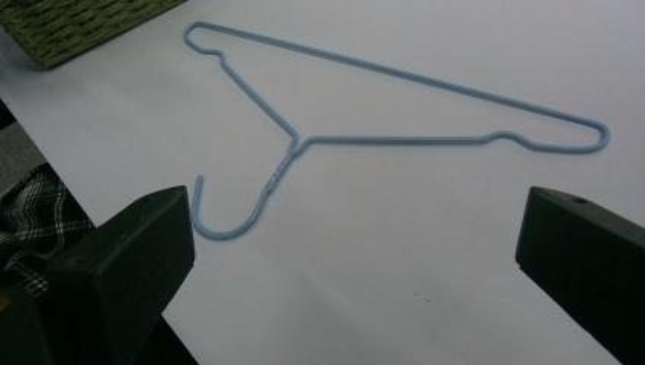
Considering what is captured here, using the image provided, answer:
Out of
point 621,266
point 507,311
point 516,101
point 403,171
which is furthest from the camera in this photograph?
point 516,101

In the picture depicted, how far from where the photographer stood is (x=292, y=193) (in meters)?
0.232

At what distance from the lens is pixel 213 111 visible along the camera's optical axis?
28.5 cm

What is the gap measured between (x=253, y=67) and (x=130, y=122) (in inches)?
4.73

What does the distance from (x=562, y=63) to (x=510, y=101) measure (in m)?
0.070

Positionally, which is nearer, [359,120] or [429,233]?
[429,233]

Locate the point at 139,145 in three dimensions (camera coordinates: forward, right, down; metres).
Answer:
(0.271, -0.151, -0.030)

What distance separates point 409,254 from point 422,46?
0.684 ft

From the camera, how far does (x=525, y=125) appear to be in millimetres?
249

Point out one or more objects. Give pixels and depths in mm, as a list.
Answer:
- checked sleeve (26, 221): 330 mm
- hook (221, 238): 218 mm

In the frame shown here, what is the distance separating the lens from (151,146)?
0.882 feet

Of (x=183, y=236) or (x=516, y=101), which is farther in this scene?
(x=516, y=101)

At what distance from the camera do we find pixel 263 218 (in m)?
0.224

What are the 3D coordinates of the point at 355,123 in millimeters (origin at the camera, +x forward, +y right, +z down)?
(264, 27, -46)

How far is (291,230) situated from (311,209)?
0.065 feet

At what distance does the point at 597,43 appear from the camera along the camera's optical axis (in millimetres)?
293

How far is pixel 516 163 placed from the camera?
0.758 ft

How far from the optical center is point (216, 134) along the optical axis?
0.271m
